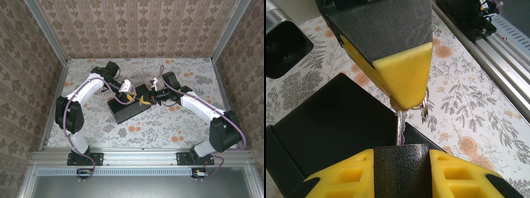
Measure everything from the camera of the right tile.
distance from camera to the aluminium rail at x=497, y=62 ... 351 millimeters
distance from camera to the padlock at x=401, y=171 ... 81 millimeters
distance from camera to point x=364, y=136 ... 110 millimeters
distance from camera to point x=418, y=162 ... 83 millimeters
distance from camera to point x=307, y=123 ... 118 millimeters
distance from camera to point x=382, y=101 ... 335 millimeters
